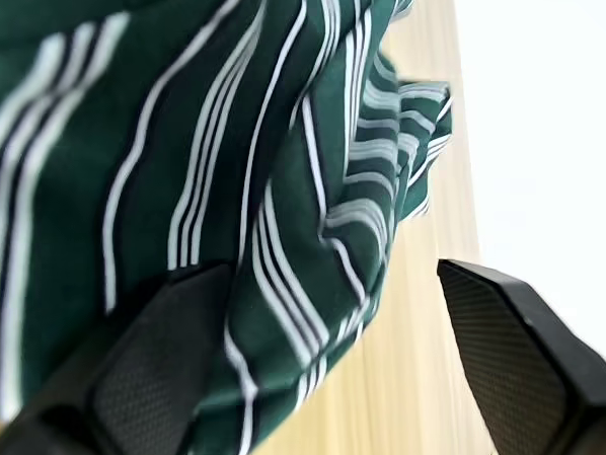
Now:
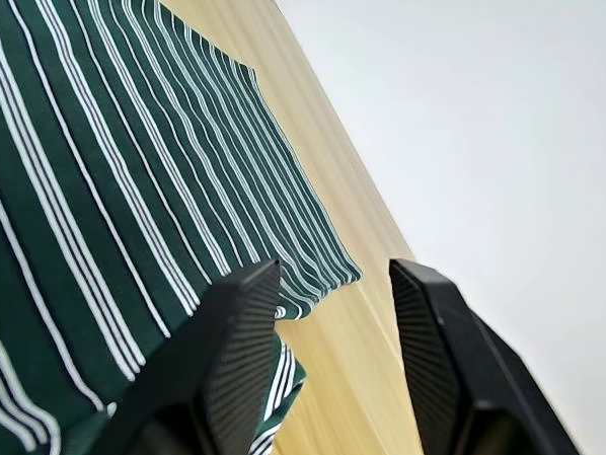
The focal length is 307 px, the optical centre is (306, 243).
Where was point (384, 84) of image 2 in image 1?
[536, 132]
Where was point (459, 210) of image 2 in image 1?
[561, 290]
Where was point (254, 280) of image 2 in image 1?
on the gripper
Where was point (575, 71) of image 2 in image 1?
out of view
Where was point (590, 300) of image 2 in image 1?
out of view
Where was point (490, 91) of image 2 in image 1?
out of view
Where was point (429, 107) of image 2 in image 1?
[575, 174]
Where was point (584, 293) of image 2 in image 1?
out of view
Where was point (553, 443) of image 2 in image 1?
on the gripper
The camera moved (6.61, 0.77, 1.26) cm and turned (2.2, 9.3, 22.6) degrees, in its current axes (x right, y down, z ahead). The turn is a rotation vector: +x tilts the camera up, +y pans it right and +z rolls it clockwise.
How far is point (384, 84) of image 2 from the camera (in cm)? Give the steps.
Same point in image 1: (536, 132)
Lens distortion: small
With the camera's turn undone = (536, 132) rotated by (-2.2, -9.3, -22.6) degrees = (414, 91)
Parallax in x = 414 - 384 = 30 px
Pixels from centre = 414 - 306 = 108 px
Depth = (focal length * move right - pixels from centre * move ahead) / parallax = (307 * 6.61 - 108 * 1.26) / 30 = (2029.27 - 136.08) / 30 = 1893.19 / 30 = 63.1 cm
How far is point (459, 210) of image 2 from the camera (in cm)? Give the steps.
Same point in image 1: (561, 290)
Lens distortion: small
With the camera's turn undone = (561, 290) rotated by (-2.2, -9.3, -22.6) degrees = (488, 214)
Parallax in x = 488 - 459 = 29 px
Pixels from centre = 488 - 306 = 182 px
Depth = (focal length * move right - pixels from centre * move ahead) / parallax = (307 * 6.61 - 182 * 1.26) / 29 = (2029.27 - 229.32) / 29 = 1799.95 / 29 = 62.1 cm
